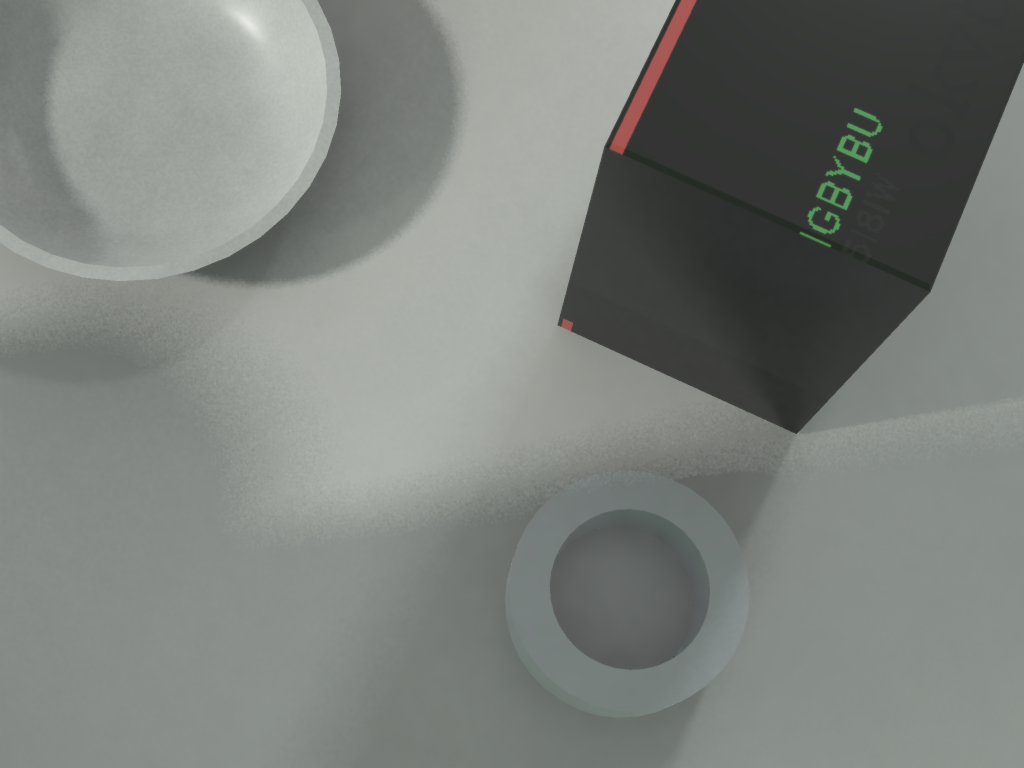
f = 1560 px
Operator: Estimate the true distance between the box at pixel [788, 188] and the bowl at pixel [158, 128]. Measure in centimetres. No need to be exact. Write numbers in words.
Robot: sixteen centimetres
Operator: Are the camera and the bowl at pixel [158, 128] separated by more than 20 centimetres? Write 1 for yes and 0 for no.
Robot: 1
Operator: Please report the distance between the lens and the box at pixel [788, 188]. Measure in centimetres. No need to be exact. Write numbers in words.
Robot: twenty-five centimetres
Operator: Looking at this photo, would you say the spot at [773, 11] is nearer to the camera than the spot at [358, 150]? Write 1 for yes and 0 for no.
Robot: 1
